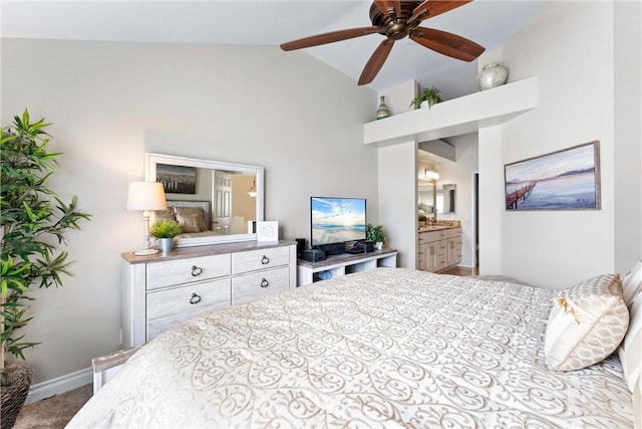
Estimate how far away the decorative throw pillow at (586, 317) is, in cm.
74.3
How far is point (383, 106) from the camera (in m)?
3.963
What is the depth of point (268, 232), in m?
2.787
